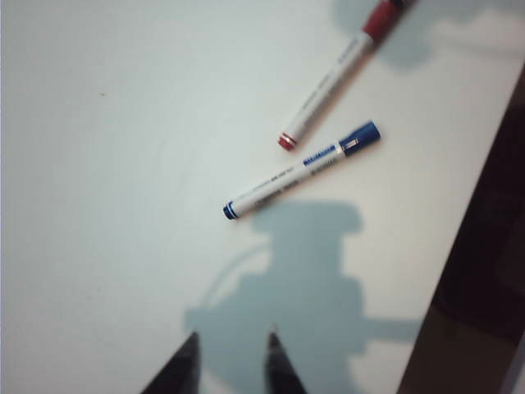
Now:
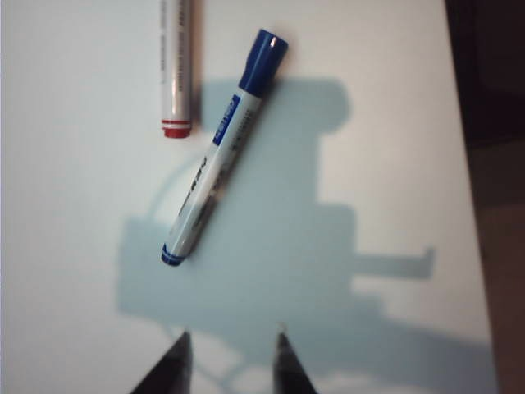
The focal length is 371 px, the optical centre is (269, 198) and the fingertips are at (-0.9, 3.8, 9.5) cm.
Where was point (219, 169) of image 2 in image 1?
[295, 179]
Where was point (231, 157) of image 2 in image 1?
[307, 176]
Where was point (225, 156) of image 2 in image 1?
[304, 174]
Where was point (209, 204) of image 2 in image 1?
[275, 195]
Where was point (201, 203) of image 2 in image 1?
[271, 191]
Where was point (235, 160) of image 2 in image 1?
[308, 179]
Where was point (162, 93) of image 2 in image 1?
[293, 120]
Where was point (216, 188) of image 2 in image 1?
[286, 188]
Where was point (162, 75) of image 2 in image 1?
[301, 111]
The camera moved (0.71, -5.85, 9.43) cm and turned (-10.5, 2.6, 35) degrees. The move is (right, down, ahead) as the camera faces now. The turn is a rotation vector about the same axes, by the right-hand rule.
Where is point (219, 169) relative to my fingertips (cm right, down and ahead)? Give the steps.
Same point in image 1: (295, 179)
Lens distortion: small
With the camera's turn undone = (295, 179) rotated by (10.5, -2.6, -35) degrees = (243, 107)
Disparity in y = 107 - 169 = -62 px
Pixels from centre = 107 - 198 = -91 px
Depth = (focal length · move down - pixels from centre · move ahead) / disparity = (371 · (-5.85) - (-91) · 9.43) / (-62) = (-2170.35 - (-858.13)) / (-62) = -1312.22 / (-62) = 21.2 cm
Right of the camera = (x - centre x) · depth / focal length = (219 - 269) · 21.2 / 371 = -2.9 cm
Down from the camera = (y - centre y) · depth / focal length = (169 - 198) · 21.2 / 371 = -1.7 cm
Offset = (right, down, depth) - fingertips = (-2.9, -1.7, 21.2) - (-0.9, 3.8, 9.5) = (-2.0, -5.5, 11.7) cm
Between the fingers? no
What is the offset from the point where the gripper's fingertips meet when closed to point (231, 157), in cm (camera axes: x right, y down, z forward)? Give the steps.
Same point in image 1: (307, 176)
Lens distortion: small
With the camera's turn undone = (307, 176) rotated by (10.5, -2.6, -35) degrees = (251, 97)
Disparity in y = 97 - 157 = -60 px
Pixels from centre = 97 - 198 = -101 px
Depth = (focal length · move down - pixels from centre · move ahead) / disparity = (371 · (-5.85) - (-101) · 9.43) / (-60) = (-2170.35 - (-952.43)) / (-60) = -1217.92 / (-60) = 20.3 cm
Right of the camera = (x - centre x) · depth / focal length = (231 - 269) · 20.3 / 371 = -2.1 cm
Down from the camera = (y - centre y) · depth / focal length = (157 - 198) · 20.3 / 371 = -2.2 cm
Offset = (right, down, depth) - fingertips = (-2.1, -2.2, 20.3) - (-0.9, 3.8, 9.5) = (-1.2, -6.0, 10.8) cm
Between the fingers? no
